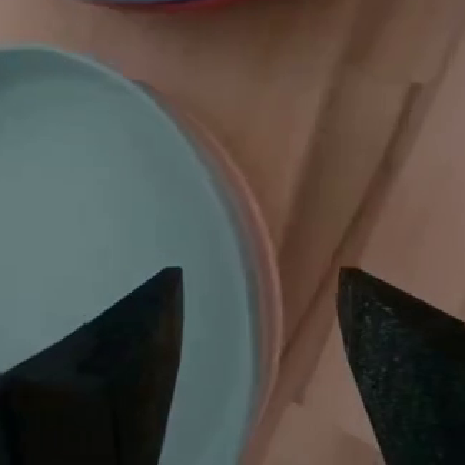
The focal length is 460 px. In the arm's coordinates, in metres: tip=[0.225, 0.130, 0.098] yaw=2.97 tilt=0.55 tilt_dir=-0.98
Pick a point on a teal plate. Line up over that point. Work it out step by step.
Teal plate: at (43, 195)
Where the gripper would land: (342, 263)
Gap right in the picture ≈ -0.105 m
Gap up in the picture ≈ 0.028 m
Picture right, in the arm's axes = (cos(yaw), sin(yaw)) = (cos(2.97), sin(2.97)) = (-0.985, 0.171)
Picture up, in the arm's axes = (-sin(yaw), cos(yaw)) = (-0.171, -0.985)
Move = gap right × picture right + gap up × picture up = -0.105 × (-0.985, 0.171) + 0.028 × (-0.171, -0.985) = (0.099, -0.046) m
Goal = tip + move = (0.225, 0.130) + (0.099, -0.046) = (0.324, 0.084) m
Distance to move = √(0.099² + (-0.046)²) = 0.109 m
Already lined up (within 0.02 m)? 0.109 ≥ 0.02, so no
